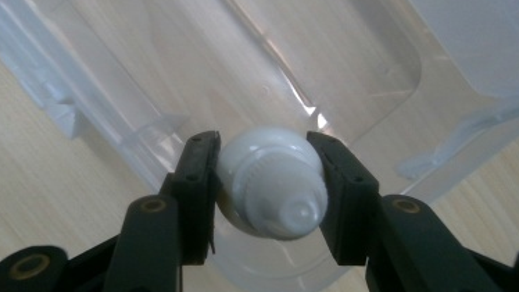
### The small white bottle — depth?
The small white bottle has a depth from the camera of 3 inches.

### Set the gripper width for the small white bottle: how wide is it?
From the image, the width of the small white bottle is estimated at 1 inch.

